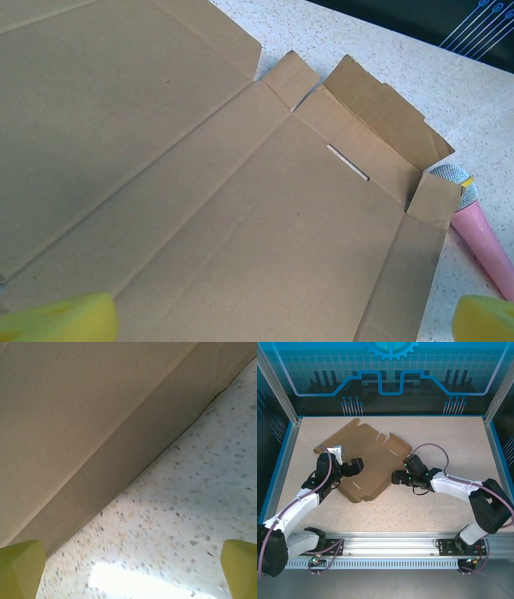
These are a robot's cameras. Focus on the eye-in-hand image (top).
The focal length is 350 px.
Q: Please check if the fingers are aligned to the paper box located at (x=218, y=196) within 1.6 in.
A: nope
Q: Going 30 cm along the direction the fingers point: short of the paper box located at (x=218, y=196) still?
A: nope
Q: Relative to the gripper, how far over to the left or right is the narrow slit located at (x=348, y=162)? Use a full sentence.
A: Seen from the wrist camera, the narrow slit located at (x=348, y=162) is offset from the fingertips by 6.8 cm right.
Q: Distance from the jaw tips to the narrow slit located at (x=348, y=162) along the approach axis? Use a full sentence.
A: To be level with the narrow slit located at (x=348, y=162), the gripper must still advance 27.4 cm.
